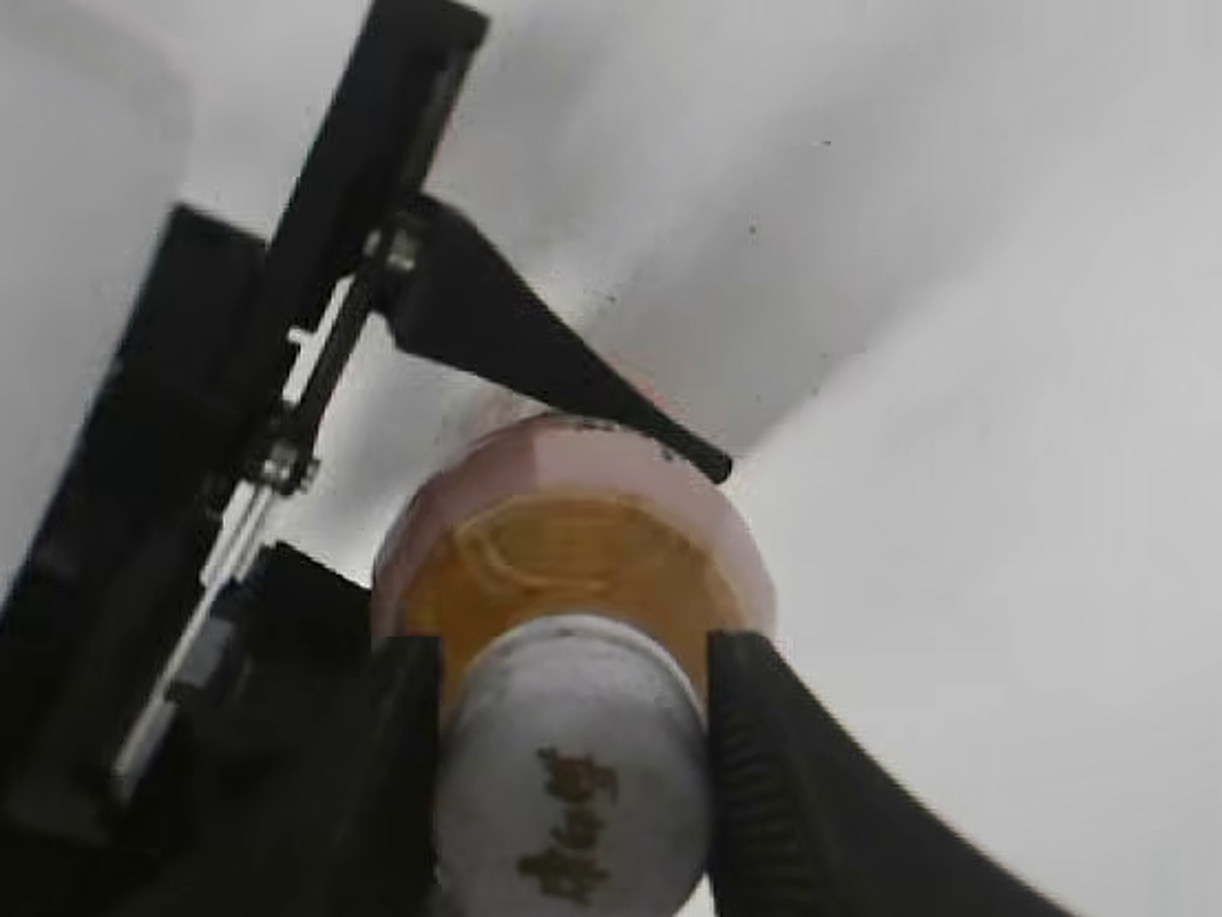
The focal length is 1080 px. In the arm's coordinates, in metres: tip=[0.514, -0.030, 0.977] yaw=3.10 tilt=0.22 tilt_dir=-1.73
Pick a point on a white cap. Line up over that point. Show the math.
White cap: at (573, 787)
Spot straight below the gripper: (578, 717)
Error right in the picture ≈ -0.001 m
Error up in the picture ≈ 0.000 m
Picture right, in the arm's axes = (cos(yaw), sin(yaw)) = (cos(3.10), sin(3.10)) = (-0.999, 0.042)
Picture up, in the arm's axes = (-sin(yaw), cos(yaw)) = (-0.042, -0.999)
Move = error right * picture right + error up * picture up = -0.001 * (-0.999, 0.042) + 0.000 * (-0.042, -0.999) = (0.001, 0.000) m
New position = tip + move = (0.514, -0.030) + (0.001, 0.000) = (0.515, -0.030) m
Distance to move = sqrt(0.001^2 + 0.000^2) = 0.001 m
Lined up before moving (within 0.02 m)? 0.001 < 0.02, so yes
